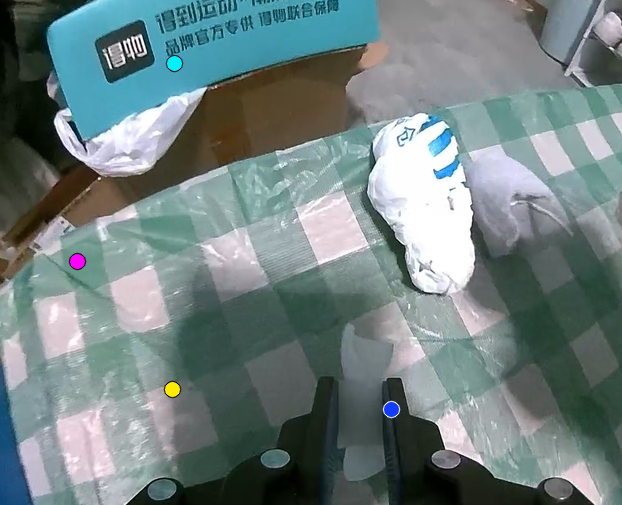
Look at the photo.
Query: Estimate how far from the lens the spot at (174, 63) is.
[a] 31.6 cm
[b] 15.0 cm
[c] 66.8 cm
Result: a
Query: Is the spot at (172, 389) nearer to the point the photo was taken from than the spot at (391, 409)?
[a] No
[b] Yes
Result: a
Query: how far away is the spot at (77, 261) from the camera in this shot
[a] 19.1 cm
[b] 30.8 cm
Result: a
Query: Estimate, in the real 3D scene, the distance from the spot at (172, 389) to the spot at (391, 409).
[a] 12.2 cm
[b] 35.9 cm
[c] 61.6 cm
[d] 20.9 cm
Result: a
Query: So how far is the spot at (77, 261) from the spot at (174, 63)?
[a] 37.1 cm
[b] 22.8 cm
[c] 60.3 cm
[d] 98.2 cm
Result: b
